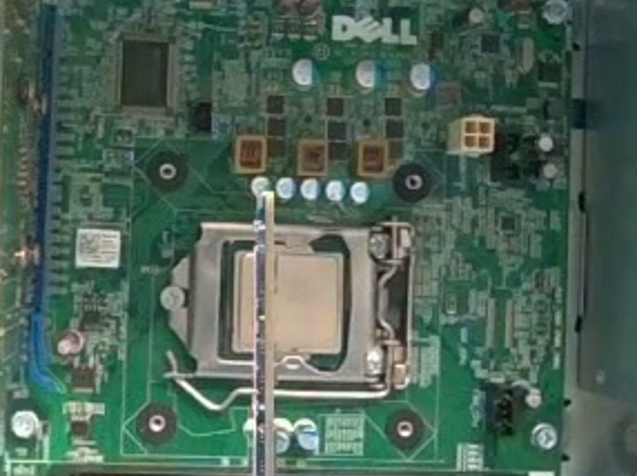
[request] From the camera, how far is the point at (259, 145)?
[reply] about 10.4 inches
[request] Say the depth of the point at (203, 196).
[reply] about 10.4 inches
[request] How far is the point at (500, 36) from where the picture was taken?
[reply] about 11.1 inches
[request] The green motherboard located at (168, 183) — depth?
[reply] about 10.3 inches
[request] Estimate the distance that separates the green motherboard located at (168, 183) and the point at (259, 145).
[reply] about 1.2 inches
[request] Find which of the point at (390, 221) and the point at (5, 45) lies farther from the camera.
[reply] the point at (390, 221)
[request] 20 inches: is the point at (477, 305) farther than that from the camera?
[reply] no
